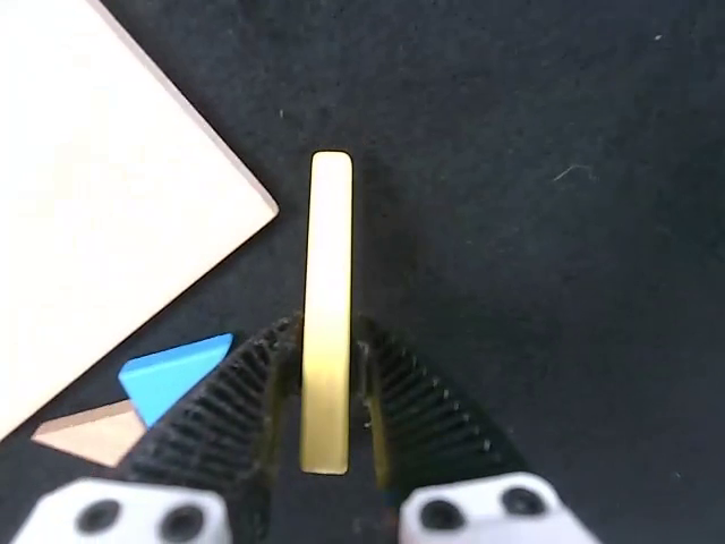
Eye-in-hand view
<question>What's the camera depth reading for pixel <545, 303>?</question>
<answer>About 16.4 cm.</answer>
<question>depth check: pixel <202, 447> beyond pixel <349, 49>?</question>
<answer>No.</answer>
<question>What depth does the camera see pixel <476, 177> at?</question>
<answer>About 14.7 cm.</answer>
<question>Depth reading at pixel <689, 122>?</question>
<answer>About 14.6 cm.</answer>
